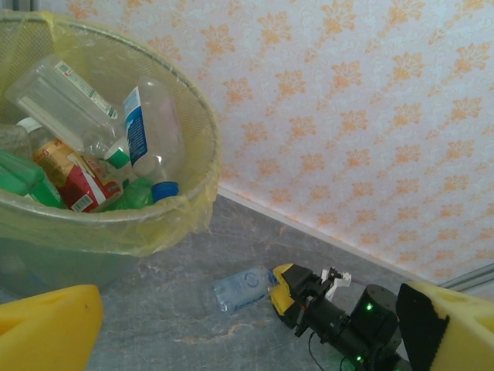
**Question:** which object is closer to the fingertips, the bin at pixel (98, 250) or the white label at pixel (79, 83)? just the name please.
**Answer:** The bin

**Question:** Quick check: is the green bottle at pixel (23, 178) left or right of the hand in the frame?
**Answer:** Left

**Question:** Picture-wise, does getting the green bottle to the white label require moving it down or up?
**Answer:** Up

